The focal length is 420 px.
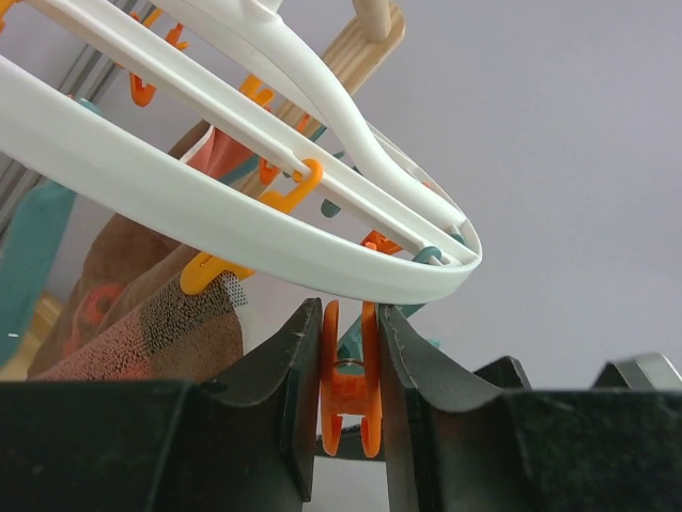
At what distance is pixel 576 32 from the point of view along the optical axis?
0.479 meters

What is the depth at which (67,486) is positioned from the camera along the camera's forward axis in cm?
3.0

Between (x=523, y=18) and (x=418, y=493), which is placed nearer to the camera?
(x=418, y=493)

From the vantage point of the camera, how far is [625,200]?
49.8 cm

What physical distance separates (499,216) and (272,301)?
1.069ft

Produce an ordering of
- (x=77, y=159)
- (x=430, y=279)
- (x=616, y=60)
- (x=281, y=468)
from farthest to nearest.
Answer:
(x=616, y=60) > (x=430, y=279) > (x=77, y=159) > (x=281, y=468)

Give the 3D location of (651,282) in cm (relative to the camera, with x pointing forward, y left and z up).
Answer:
(50.6, -38.4, -3.3)

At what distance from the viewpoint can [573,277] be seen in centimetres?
52.1

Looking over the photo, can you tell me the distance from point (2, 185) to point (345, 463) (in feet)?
2.052

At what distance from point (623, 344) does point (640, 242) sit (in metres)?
0.132

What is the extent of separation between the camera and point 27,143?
0.086m

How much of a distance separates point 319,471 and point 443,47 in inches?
24.88

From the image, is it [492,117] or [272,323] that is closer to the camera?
[492,117]

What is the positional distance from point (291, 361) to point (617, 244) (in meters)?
0.548

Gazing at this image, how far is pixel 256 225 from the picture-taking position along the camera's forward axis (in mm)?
101

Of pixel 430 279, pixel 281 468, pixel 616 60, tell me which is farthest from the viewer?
pixel 616 60

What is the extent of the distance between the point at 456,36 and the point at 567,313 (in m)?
0.371

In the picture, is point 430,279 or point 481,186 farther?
point 481,186

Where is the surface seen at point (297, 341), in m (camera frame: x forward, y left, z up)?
(0.101, 0.011, -0.021)

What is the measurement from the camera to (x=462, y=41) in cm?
49.7

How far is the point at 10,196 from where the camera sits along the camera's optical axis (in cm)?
56.6

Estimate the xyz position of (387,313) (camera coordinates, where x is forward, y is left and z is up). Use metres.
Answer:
(0.124, -0.014, -0.017)

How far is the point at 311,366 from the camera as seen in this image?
0.108 m
